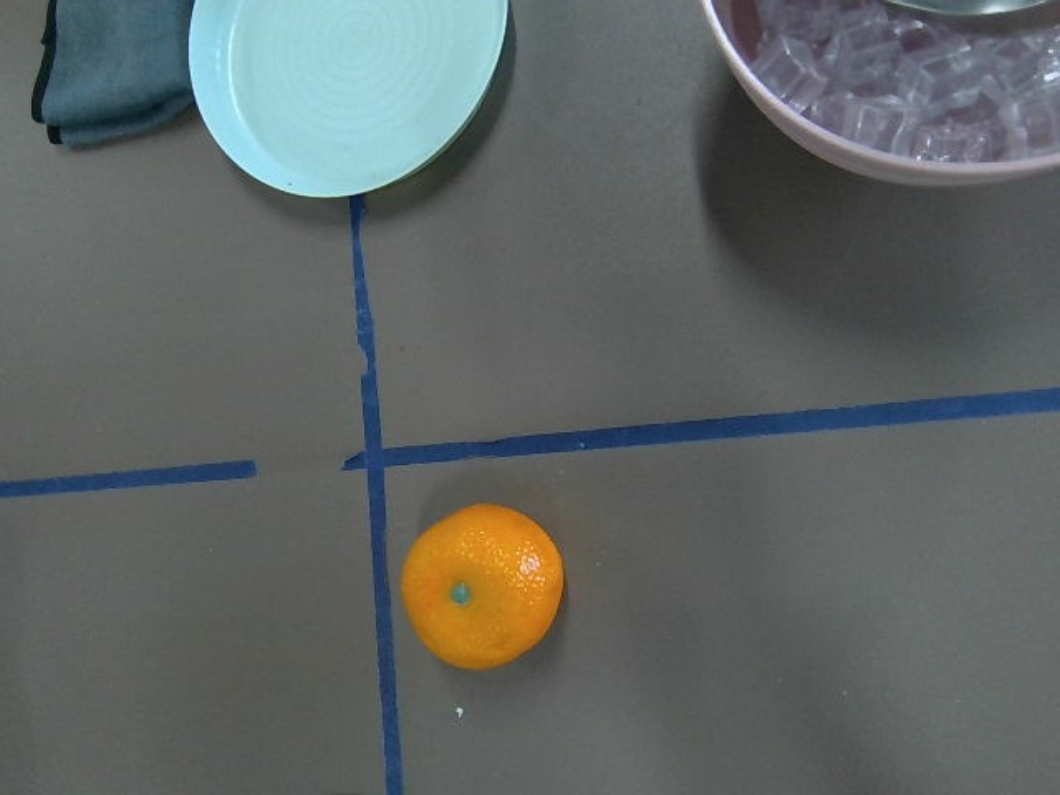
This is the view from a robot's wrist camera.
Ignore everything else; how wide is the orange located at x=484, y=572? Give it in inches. 2.9 inches
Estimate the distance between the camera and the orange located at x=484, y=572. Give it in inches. 13.3 inches
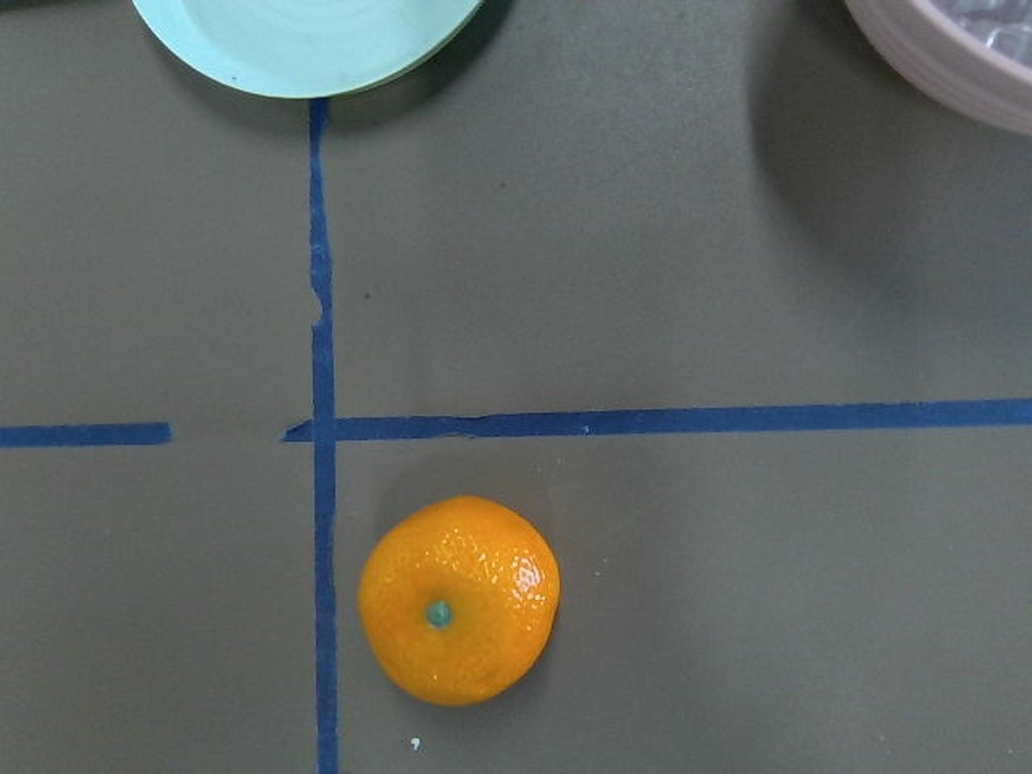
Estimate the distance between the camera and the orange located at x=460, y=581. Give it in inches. 10.3 inches
